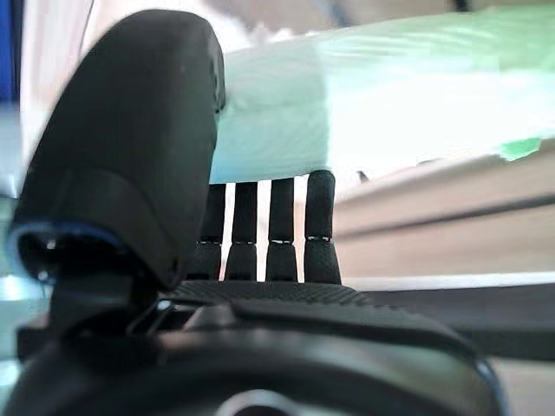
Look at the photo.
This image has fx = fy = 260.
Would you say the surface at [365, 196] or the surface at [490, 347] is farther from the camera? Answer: The surface at [365, 196] is farther.
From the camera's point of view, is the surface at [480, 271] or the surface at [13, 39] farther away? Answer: That's the surface at [13, 39].
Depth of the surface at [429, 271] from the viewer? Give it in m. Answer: It's 0.27 m away.
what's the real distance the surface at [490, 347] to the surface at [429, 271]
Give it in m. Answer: ~0.08 m
